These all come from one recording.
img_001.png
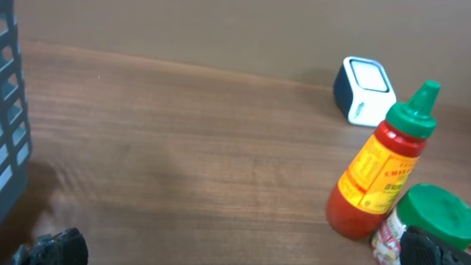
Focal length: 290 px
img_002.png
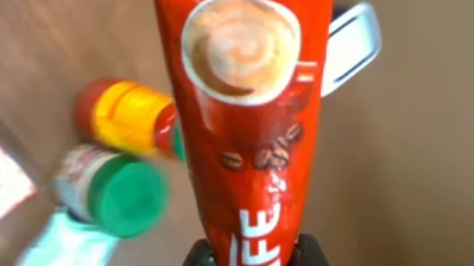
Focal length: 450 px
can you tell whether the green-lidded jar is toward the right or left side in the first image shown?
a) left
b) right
b
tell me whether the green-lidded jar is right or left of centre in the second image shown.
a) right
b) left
b
